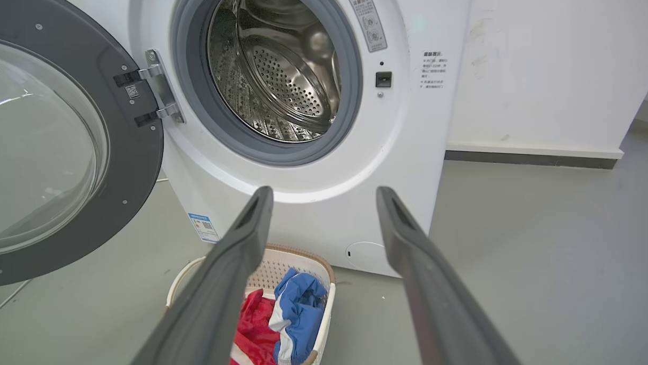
[request] Which of point x=449, y=241 and point x=149, y=180 is at the greater distance from the camera?
[reply] point x=449, y=241
[request] What is the range offset of point x=175, y=253 behind point x=220, y=199?
[reply] 16.4 cm
[request] Camera distance of point x=592, y=87?
[reply] 77.3 cm
[request] Depth estimate for point x=123, y=263, please.
[reply] 77.0 cm
[request] Camera-to-point x=584, y=106 range?
[reply] 80.8 cm
